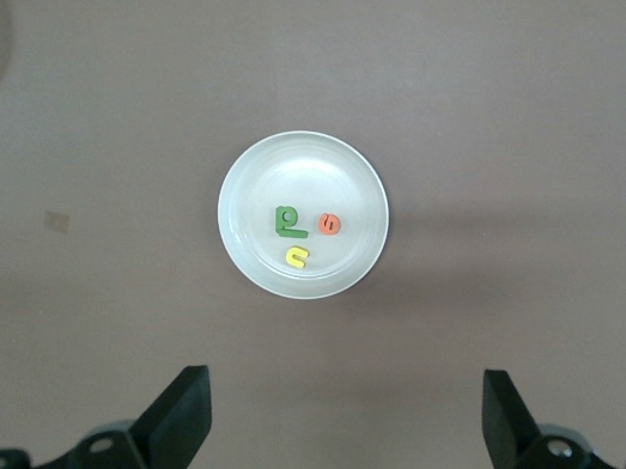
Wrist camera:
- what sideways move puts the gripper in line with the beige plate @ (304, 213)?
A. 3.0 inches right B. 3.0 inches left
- B. 3.0 inches left
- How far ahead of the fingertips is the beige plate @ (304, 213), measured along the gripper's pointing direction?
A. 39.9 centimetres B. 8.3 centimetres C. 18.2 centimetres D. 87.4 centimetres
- A. 39.9 centimetres
